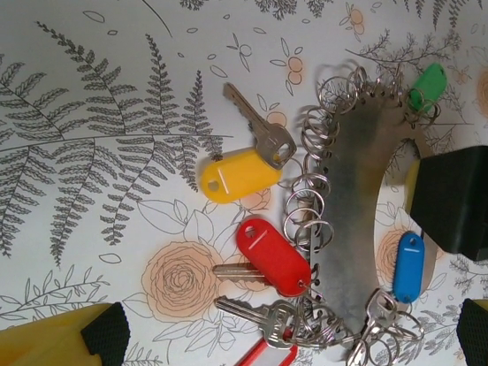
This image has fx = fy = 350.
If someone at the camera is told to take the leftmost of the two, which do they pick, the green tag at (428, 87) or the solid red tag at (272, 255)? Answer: the solid red tag
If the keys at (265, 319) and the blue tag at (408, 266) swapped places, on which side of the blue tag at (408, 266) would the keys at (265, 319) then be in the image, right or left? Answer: right
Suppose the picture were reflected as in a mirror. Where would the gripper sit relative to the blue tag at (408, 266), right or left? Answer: right
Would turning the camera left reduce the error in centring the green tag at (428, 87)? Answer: no
